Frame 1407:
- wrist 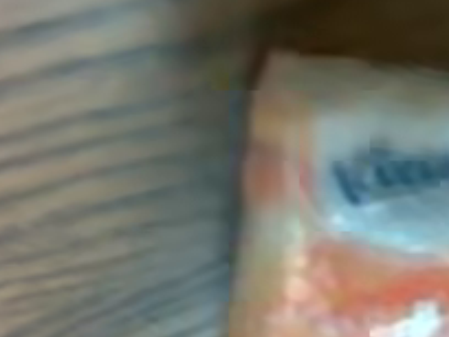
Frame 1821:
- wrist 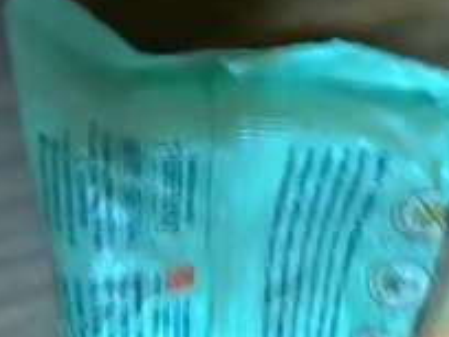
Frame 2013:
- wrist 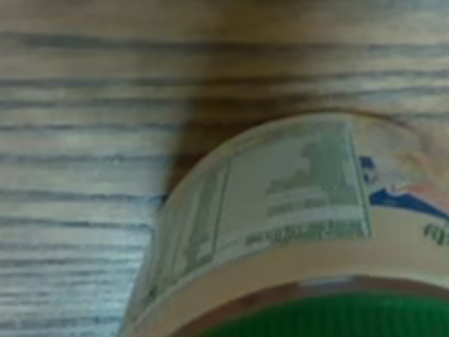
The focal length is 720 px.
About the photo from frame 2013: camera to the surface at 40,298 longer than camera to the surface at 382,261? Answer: yes
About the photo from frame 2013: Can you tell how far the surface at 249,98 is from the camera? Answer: 131 mm
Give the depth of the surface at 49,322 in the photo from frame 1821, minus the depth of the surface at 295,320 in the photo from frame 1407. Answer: 59 mm
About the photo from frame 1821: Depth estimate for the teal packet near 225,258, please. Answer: 126 mm
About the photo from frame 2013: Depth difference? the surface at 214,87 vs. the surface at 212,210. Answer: 21 mm
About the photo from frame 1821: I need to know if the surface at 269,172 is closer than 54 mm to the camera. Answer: no
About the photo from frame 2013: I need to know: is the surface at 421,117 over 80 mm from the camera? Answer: yes
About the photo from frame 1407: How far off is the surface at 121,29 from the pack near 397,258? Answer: 63 mm
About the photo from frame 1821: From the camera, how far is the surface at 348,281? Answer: 133 mm
